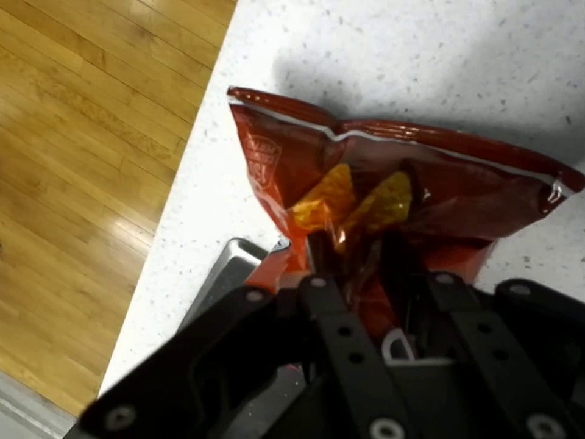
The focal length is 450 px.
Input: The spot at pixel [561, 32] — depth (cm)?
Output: 15.5 cm
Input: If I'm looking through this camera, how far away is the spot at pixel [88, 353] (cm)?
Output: 181.9 cm
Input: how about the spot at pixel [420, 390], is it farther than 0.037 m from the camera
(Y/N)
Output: Y
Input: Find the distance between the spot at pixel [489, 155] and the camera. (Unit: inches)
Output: 6.4 in
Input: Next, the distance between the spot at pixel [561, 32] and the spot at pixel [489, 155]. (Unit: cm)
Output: 4.6 cm
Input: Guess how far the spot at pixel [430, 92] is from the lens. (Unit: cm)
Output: 17.7 cm
